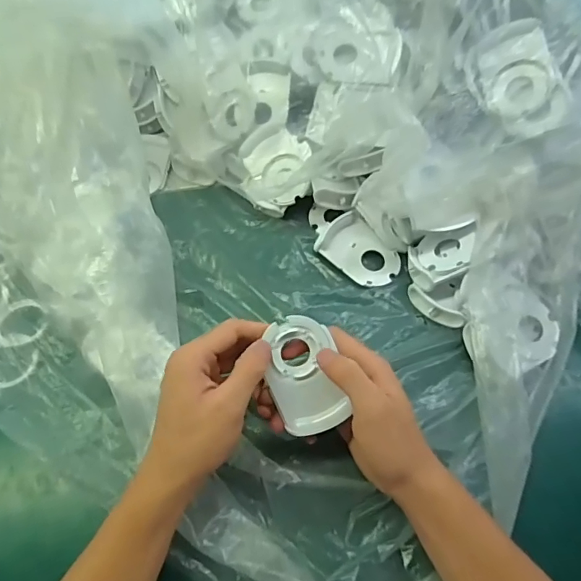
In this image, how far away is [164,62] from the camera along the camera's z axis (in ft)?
1.516

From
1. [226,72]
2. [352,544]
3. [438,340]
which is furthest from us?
[226,72]

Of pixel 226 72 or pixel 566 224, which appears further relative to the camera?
pixel 226 72

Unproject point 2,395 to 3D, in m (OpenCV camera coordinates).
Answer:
(-0.232, 0.084, 0.380)

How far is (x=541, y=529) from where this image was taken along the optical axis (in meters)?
0.354

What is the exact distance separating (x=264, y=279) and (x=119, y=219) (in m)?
0.147

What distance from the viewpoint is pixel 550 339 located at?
1.406ft

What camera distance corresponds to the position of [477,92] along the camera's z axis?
45.4 centimetres

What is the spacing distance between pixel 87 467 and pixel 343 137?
1.203ft

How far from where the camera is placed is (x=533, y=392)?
40.6 cm

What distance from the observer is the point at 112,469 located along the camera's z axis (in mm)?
375

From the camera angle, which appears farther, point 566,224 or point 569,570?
point 566,224

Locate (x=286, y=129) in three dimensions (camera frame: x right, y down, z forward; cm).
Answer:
(-0.5, -16.6, 49.1)

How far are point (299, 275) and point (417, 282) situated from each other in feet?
0.370

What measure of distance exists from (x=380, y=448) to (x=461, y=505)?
61 millimetres

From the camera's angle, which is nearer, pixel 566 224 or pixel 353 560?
pixel 353 560

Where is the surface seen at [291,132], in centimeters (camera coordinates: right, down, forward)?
(0.0, -16.5, 49.6)

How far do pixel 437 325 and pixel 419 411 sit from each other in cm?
8.4

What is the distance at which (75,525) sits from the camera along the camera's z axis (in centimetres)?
35.7

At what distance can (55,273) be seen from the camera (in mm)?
422

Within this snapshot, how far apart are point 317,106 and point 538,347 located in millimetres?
311

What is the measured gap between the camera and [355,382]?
1.047ft

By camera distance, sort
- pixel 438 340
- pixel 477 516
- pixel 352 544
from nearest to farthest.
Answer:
pixel 477 516 → pixel 352 544 → pixel 438 340
